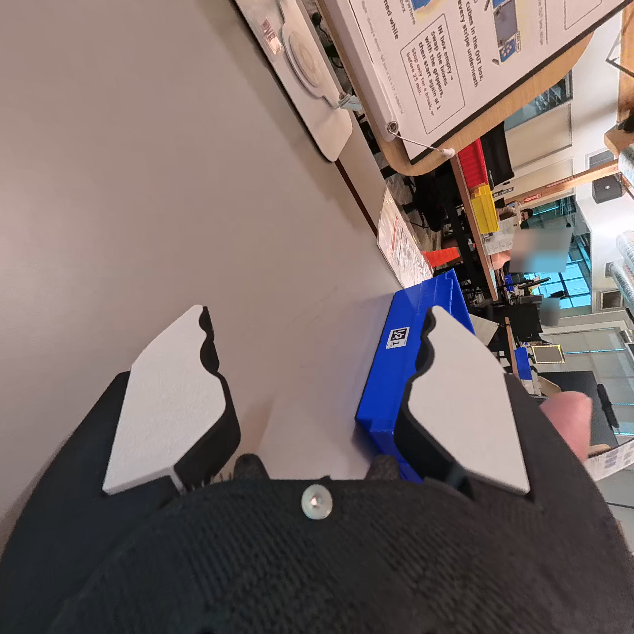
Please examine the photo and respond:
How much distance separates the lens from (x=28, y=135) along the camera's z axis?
134 mm

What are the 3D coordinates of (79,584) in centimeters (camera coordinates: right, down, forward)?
(-3.9, 4.3, 4.3)

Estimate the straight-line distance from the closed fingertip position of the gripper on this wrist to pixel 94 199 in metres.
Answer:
0.140

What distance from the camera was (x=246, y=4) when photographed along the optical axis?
0.929ft

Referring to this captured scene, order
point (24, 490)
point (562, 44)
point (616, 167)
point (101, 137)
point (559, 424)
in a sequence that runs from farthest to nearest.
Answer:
point (616, 167), point (562, 44), point (101, 137), point (559, 424), point (24, 490)

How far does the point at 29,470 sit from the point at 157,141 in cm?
20.2

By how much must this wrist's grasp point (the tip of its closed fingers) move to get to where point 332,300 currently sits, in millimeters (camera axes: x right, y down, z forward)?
(19, -12, 180)

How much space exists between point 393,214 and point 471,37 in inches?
12.12

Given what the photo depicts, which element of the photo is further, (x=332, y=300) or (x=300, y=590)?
(x=332, y=300)

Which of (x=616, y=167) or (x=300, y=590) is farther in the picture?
(x=616, y=167)

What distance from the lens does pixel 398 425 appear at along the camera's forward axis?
7.6cm

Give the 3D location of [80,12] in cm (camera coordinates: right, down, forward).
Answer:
(-14.4, -18.5, 16.2)

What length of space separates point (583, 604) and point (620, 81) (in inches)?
329.45

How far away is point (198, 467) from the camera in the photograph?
0.212 feet

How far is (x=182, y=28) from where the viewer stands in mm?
220

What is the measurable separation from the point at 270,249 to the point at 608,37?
26.434 feet

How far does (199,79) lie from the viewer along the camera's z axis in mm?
225

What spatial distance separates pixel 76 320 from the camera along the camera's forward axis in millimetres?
135

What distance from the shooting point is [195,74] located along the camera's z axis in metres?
0.222

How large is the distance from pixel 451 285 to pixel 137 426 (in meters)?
0.419

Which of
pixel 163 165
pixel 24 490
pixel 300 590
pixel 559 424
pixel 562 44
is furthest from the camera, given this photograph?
pixel 562 44

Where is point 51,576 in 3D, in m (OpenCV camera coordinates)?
(-0.044, 0.043, 0.044)

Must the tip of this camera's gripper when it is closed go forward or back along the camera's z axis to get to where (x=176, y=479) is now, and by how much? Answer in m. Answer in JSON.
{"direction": "back", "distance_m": 0.085}

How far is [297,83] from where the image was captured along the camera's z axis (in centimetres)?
34.1

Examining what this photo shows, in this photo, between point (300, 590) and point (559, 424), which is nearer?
point (300, 590)

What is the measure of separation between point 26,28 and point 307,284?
9.39 inches

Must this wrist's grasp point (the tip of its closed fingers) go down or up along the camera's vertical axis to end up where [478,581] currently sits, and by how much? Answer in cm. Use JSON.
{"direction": "down", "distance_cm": 4.8}
